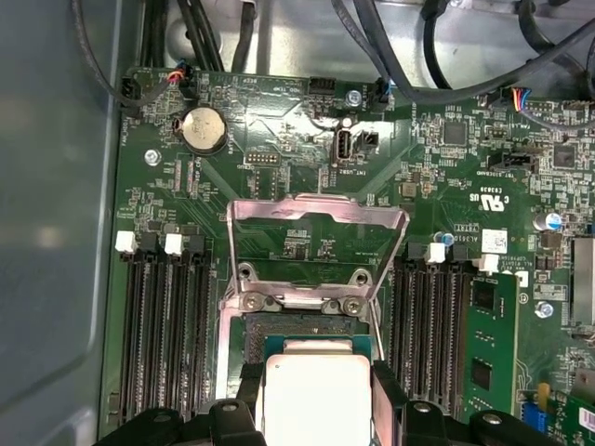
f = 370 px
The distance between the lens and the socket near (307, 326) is 17 centimeters.
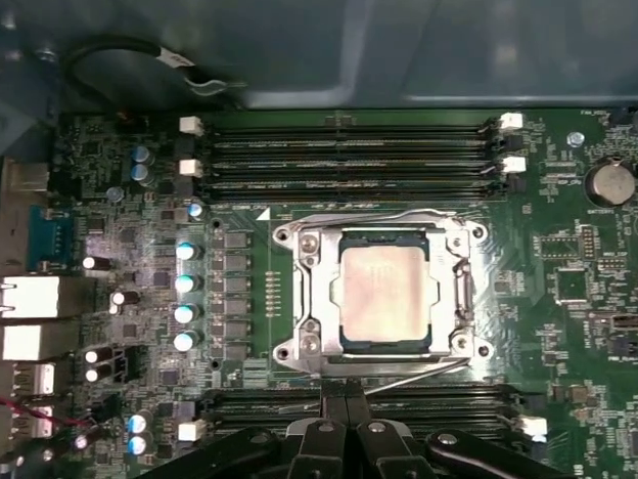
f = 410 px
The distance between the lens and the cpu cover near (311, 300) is 19 centimeters.
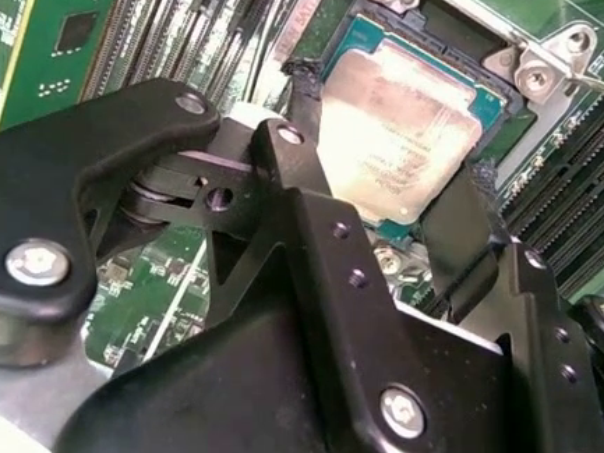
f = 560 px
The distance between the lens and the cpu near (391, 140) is 14 centimeters.
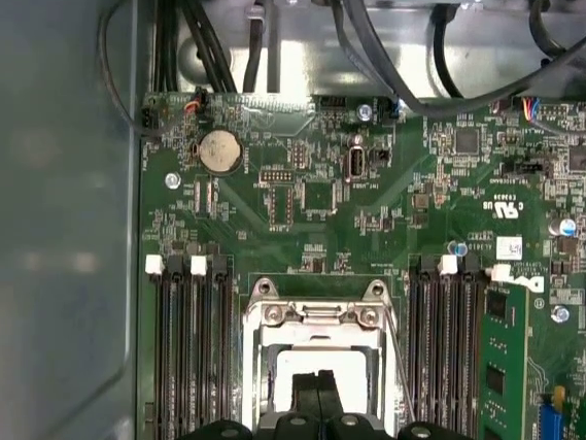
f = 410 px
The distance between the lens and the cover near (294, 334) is 19 centimeters.
